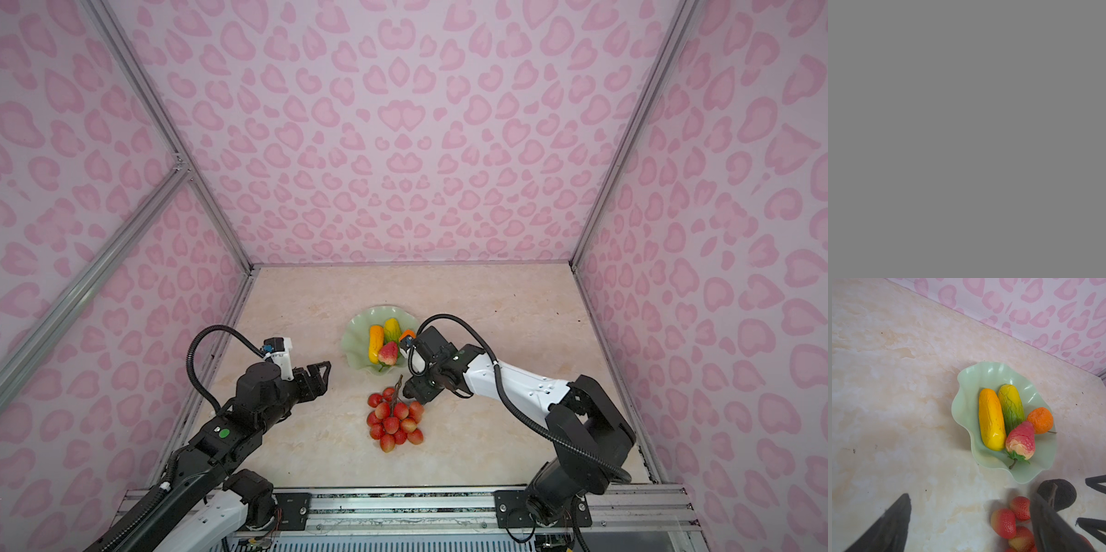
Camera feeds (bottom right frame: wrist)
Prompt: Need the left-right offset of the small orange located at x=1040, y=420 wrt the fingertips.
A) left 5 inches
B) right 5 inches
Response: B

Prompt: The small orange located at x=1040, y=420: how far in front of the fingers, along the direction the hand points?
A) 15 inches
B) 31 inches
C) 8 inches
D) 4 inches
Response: C

